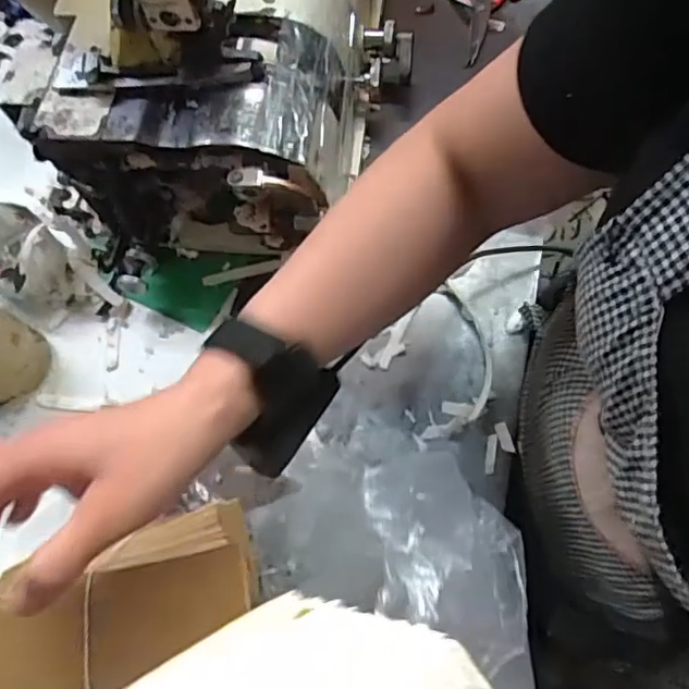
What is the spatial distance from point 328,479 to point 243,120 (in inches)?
10.65

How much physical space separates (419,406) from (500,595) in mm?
196

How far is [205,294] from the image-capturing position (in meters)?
0.560

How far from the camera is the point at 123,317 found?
1.825 ft

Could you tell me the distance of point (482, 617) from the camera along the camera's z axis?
32.1cm

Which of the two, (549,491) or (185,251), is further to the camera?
(185,251)

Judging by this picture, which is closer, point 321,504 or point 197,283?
point 321,504

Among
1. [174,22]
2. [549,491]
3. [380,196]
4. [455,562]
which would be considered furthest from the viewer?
[549,491]

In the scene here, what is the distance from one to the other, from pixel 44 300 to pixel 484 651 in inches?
17.94

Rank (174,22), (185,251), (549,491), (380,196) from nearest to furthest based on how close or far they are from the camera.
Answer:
(380,196)
(174,22)
(549,491)
(185,251)

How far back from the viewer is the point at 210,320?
554 millimetres

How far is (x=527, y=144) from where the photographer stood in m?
0.314

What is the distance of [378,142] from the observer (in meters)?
0.597

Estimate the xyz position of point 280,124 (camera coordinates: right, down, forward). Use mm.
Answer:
(-46, -160, 454)

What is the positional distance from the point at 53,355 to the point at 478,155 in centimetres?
40.5

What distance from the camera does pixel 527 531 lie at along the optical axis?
1.527ft

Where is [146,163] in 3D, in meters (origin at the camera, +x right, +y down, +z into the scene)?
(-0.150, -0.138, 0.487)

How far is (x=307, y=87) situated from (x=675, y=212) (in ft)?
1.078

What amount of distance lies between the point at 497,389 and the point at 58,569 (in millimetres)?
329

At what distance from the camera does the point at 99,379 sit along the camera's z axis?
54.4 cm

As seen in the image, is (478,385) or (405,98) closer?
(478,385)

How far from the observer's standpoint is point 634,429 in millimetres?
243

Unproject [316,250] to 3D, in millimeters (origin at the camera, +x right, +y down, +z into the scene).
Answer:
(-15, -52, 351)
